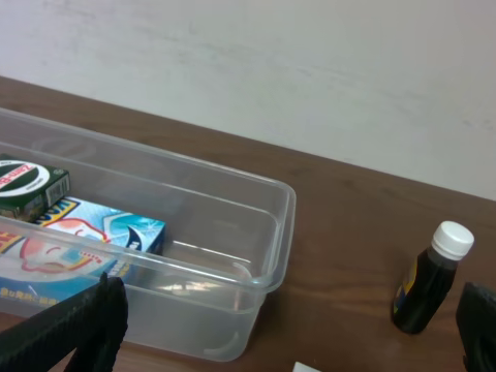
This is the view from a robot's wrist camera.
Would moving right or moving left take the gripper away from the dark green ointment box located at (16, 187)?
right
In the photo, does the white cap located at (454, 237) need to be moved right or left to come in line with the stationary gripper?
left
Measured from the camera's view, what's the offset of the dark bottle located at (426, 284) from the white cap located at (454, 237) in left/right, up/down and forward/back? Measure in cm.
1.6 centimetres to the left / 4.5 centimetres down / 1.7 centimetres forward
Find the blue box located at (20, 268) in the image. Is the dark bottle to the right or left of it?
right
